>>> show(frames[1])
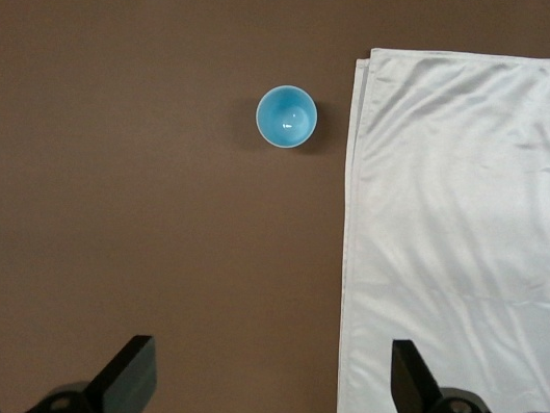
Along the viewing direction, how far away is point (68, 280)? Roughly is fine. Approx. 647mm.
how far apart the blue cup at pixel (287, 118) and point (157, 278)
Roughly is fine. Approx. 314mm.
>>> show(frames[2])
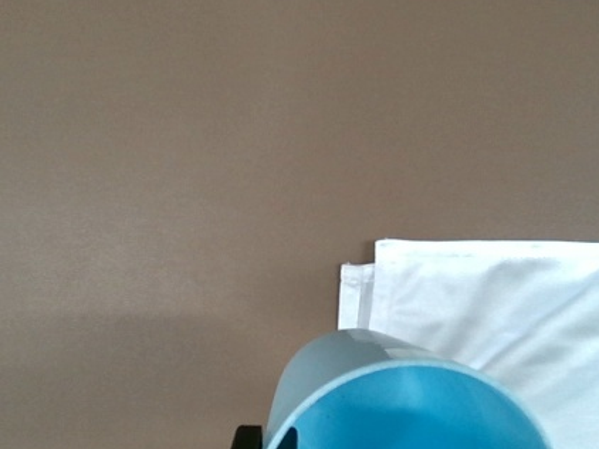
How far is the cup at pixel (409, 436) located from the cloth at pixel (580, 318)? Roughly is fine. Approx. 181mm.
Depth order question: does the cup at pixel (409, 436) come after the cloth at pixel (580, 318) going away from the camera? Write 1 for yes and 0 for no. 0
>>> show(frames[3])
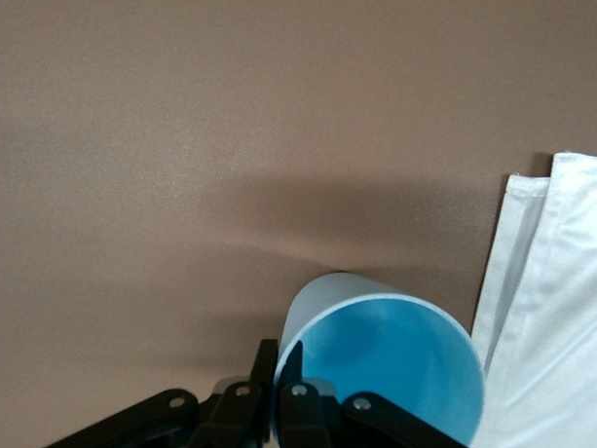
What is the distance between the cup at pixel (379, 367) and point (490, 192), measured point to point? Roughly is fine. Approx. 113mm.
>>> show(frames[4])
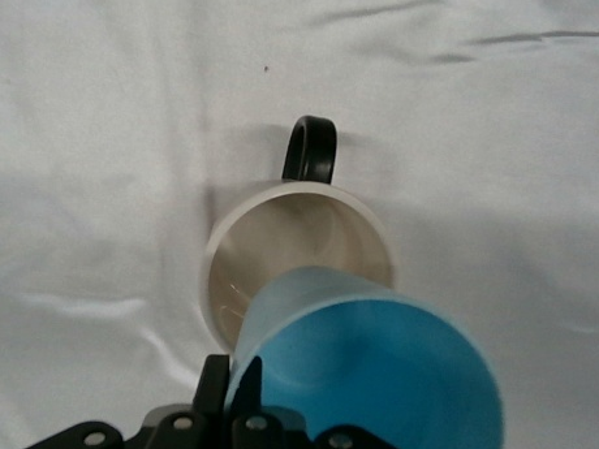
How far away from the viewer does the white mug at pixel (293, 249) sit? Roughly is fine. Approx. 313mm.
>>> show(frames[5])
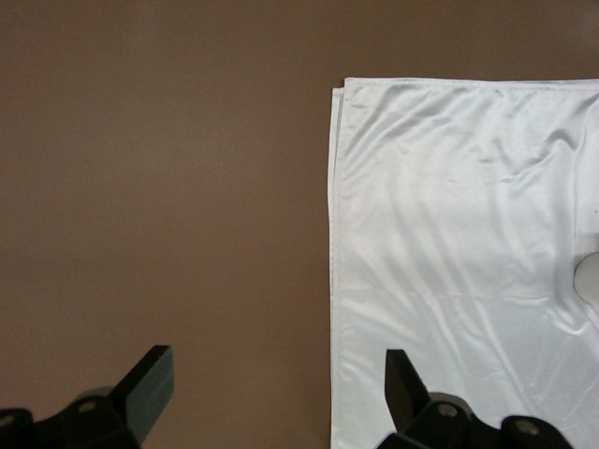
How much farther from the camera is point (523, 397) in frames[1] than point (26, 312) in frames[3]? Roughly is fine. 373mm.
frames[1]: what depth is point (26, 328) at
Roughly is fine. Approx. 662mm.
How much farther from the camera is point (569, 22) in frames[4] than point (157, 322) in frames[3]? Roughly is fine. 115mm.
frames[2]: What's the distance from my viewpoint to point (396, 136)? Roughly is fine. Approx. 331mm.
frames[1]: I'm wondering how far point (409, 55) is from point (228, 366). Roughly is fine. Approx. 535mm.
